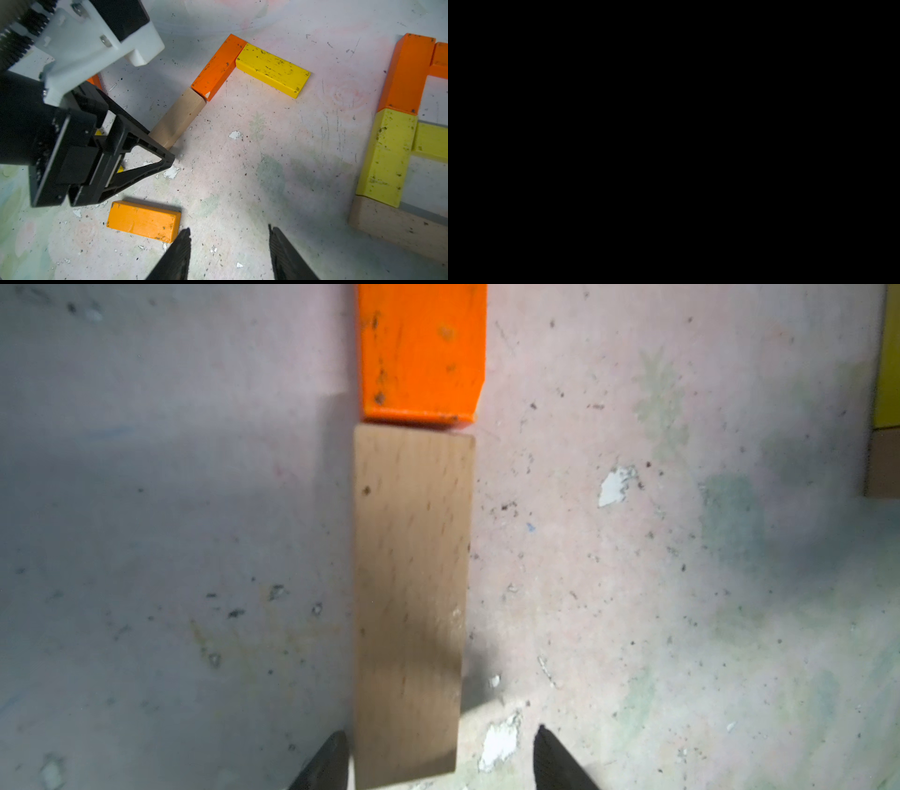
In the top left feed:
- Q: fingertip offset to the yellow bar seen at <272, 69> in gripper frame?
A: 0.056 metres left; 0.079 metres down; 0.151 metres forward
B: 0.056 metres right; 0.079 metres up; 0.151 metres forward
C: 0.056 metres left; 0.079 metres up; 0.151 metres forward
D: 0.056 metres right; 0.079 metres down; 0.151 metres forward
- B: 0.056 metres right; 0.079 metres up; 0.151 metres forward
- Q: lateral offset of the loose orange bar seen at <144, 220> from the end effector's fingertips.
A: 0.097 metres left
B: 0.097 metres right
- A: 0.097 metres left
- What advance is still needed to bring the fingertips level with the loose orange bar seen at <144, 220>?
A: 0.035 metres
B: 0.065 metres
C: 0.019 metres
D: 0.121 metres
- B: 0.065 metres
